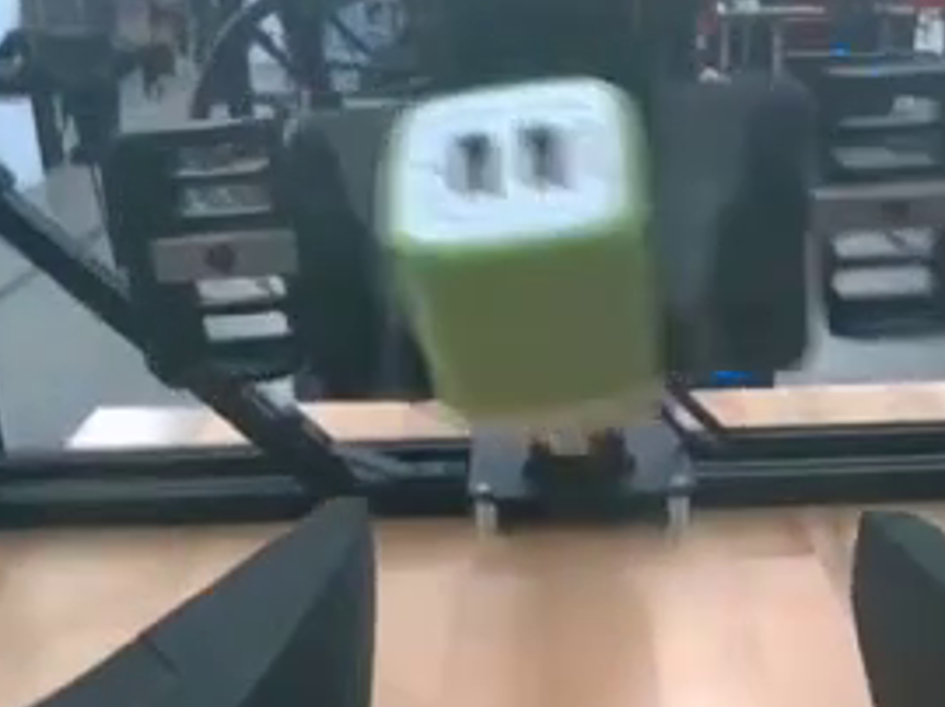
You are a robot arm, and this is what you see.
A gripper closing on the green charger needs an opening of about 3.3 centimetres.
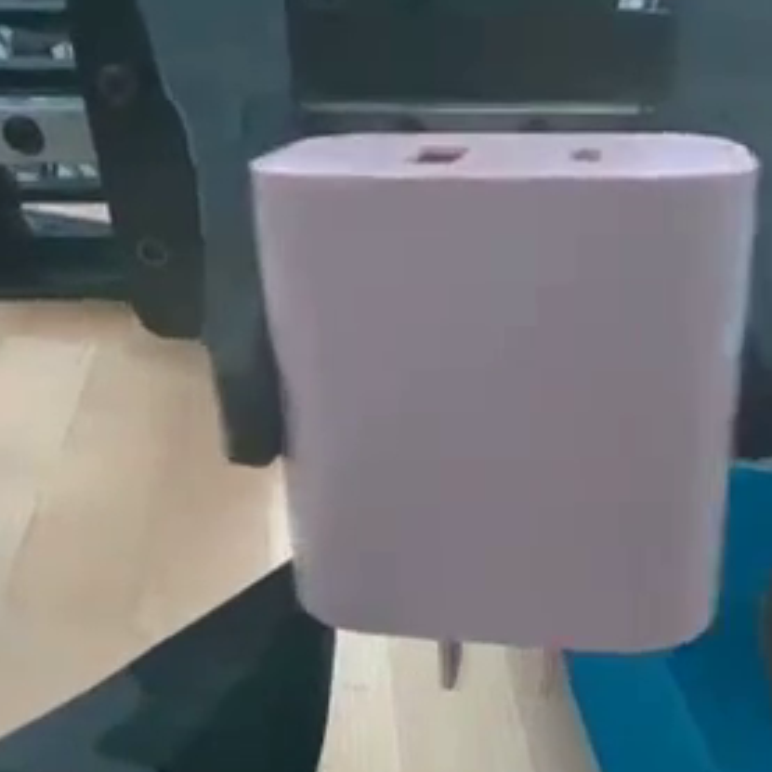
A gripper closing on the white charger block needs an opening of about 3.9 centimetres.
